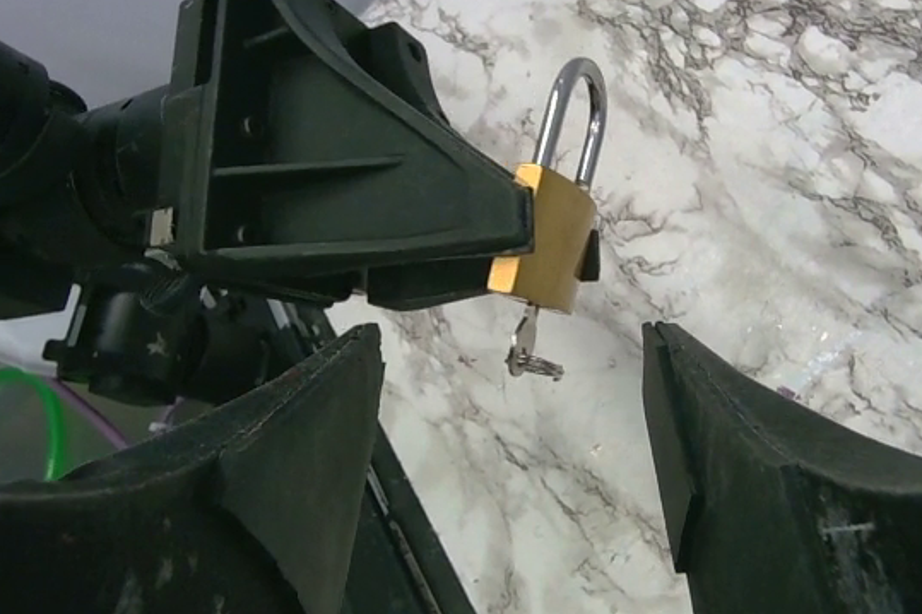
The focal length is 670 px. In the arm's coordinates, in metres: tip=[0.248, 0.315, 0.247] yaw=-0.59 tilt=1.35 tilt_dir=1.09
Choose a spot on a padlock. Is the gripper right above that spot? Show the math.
Padlock: pixel (541, 277)
Going straight down, the gripper lands at: (741, 473)
Offset right in the image: about 0.005 m, after correcting for the viewing angle (in raw pixels, the point is left of the landing spot)
Offset up in the image: about 0.016 m
Image right, in the arm's axes = (cos(yaw), sin(yaw)) = (cos(-0.59), sin(-0.59)) = (0.831, -0.556)
Image up, in the arm's axes = (-sin(yaw), cos(yaw)) = (0.556, 0.831)
Move = offset right * image right + offset up * image up = 0.005 * (0.831, -0.556) + 0.016 * (0.556, 0.831) = (0.013, 0.011) m
New position = tip + move = (0.248, 0.315) + (0.013, 0.011) = (0.261, 0.326) m
Length of the move = sqrt(0.013^2 + 0.011^2) = 0.017 m
Lined up (within 0.02 m)? 0.017 < 0.02, so yes
